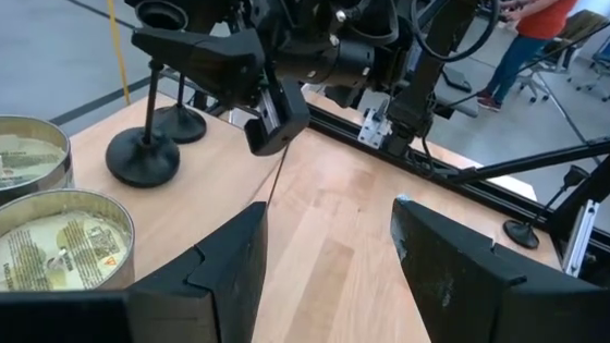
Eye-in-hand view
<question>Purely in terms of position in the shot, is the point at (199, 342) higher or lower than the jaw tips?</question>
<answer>In the shot, the point at (199, 342) appears lower than the jaw tips.</answer>
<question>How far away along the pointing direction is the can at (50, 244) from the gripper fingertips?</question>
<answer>The can at (50, 244): 71 millimetres.</answer>
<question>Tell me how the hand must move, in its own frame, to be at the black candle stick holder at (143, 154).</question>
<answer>The gripper should go 159 millimetres left, 65 millimetres down and 225 millimetres forward.</answer>
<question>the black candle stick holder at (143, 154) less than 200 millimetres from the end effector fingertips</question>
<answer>No</answer>
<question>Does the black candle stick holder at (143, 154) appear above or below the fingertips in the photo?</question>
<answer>In the photo, the black candle stick holder at (143, 154) is above the fingertips.</answer>
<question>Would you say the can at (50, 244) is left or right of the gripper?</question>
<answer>The answer is left.</answer>
